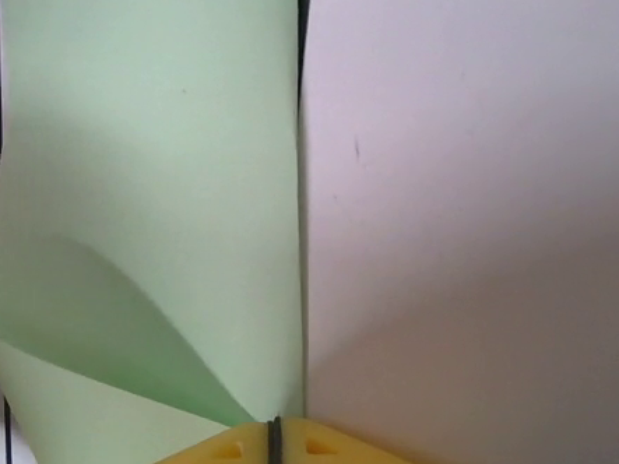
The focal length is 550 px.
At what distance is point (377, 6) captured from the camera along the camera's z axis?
0.261ft

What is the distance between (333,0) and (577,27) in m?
0.034

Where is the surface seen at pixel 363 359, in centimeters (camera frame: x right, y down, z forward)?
(0.9, 2.0, 8.8)

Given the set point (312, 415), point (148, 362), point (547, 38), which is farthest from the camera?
point (148, 362)

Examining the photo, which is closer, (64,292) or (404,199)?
(404,199)

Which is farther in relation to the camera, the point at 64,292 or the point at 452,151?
the point at 64,292

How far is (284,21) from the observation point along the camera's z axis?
0.089 meters

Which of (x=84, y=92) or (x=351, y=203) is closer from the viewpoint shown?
(x=351, y=203)

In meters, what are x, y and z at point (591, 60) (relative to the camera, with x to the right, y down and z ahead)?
(0.032, -0.019, 0.066)

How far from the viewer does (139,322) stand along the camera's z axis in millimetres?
118

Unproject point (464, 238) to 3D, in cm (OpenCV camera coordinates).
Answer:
(2.1, 0.1, 7.6)

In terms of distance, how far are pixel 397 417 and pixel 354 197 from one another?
0.034m

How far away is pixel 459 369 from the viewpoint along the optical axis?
7.9 cm

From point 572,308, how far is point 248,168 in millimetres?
55

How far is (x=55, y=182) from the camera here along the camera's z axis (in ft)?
0.435

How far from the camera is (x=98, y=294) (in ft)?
0.412

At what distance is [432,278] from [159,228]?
0.190 ft

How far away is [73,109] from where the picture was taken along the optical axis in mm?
125

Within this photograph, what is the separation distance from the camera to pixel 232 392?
104 mm

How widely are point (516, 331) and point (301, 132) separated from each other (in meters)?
0.044

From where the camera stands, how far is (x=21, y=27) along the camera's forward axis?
0.134m

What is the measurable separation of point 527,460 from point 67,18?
4.91 inches

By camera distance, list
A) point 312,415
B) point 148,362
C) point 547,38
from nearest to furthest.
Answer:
1. point 547,38
2. point 312,415
3. point 148,362
